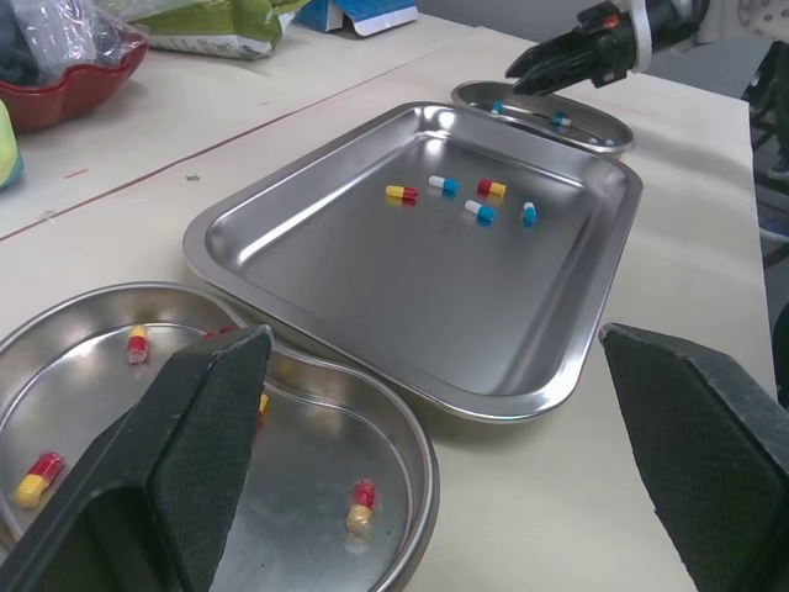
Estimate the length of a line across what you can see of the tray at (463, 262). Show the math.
True size ≈ 21.0 cm
Opposite edges: (248, 188), (600, 309)
Size in the image = √((600 - 248)² + (309 - 188)²) = 372 px
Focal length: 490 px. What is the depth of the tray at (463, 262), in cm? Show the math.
Depth = focal length · true size / size in the image = 490 · 21.0 / 372 = 27.7 cm
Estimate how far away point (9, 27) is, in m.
0.32
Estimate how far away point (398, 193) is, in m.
0.35
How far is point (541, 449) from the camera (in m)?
0.20
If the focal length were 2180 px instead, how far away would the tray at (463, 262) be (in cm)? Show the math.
Depth = focal length · true size / size in the image = 2180 · 21.0 / 372 = 123.1 cm
